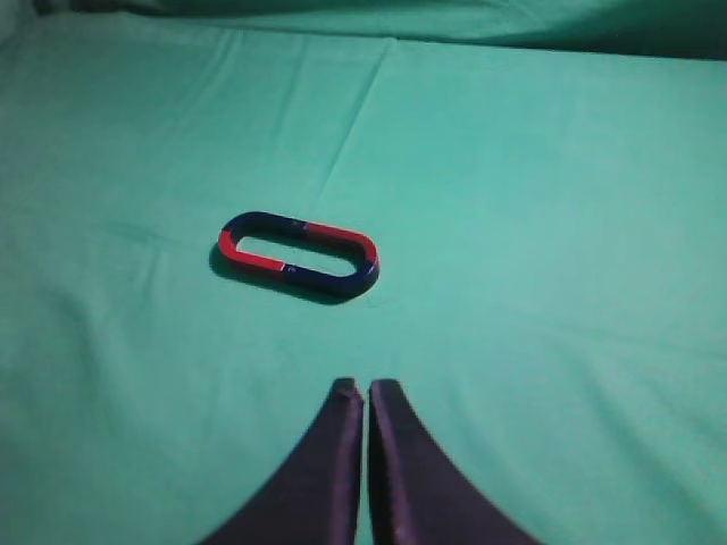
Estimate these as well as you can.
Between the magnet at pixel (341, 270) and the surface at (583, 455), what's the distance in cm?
24.0 centimetres.
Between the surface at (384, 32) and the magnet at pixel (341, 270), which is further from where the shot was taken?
The surface at (384, 32).
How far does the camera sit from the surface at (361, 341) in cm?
46.3 centimetres.
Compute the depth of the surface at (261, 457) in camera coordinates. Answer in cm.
41.8 centimetres.
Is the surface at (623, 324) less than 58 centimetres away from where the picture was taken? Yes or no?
Yes.
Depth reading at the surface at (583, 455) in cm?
39.5 centimetres.
